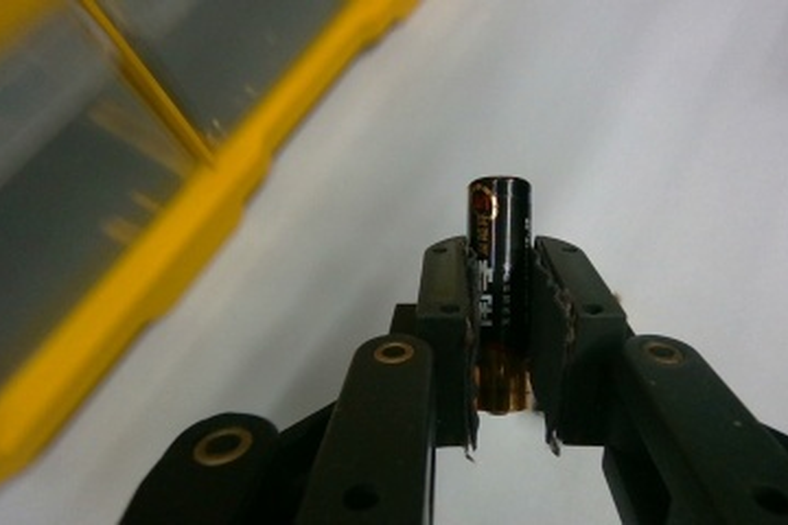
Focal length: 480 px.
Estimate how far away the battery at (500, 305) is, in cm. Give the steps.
Real span: about 4.5 cm
Edge pixels: (500, 178), (500, 412)
Apparent span = 412 - 178 = 234 px
Depth = focal length * real span / apparent span = 480 * 4.5 / 234 = 9.2 cm
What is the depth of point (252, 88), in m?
0.198
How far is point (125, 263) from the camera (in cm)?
17.7
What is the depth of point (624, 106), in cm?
24.6
